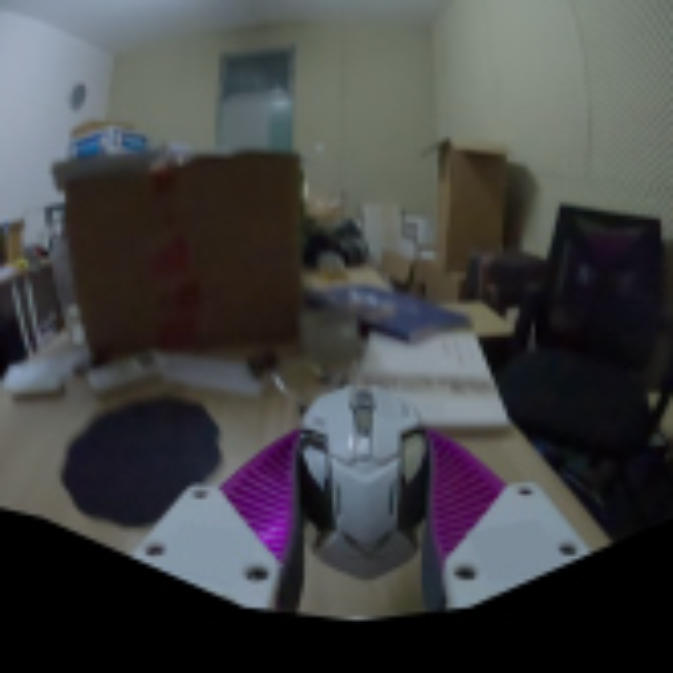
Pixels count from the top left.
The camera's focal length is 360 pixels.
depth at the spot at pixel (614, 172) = 1047 millimetres
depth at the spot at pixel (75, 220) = 450 millimetres
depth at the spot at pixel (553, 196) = 1561 millimetres
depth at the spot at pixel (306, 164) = 3418 millimetres
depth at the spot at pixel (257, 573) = 70 millimetres
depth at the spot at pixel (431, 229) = 3209 millimetres
